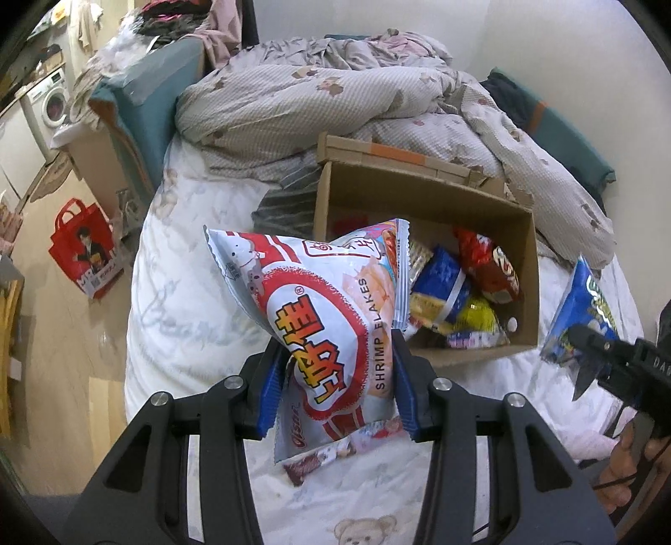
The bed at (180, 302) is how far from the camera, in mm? I'd say 286 mm.
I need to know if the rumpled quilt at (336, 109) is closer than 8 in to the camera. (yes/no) No
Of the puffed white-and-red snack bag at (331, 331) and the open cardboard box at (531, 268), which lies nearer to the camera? The puffed white-and-red snack bag is nearer the lens.
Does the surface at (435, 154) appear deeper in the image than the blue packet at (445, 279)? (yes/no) Yes
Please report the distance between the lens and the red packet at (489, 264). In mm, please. Approximately 255 mm.
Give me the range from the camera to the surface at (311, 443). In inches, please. 3.6 in or so.
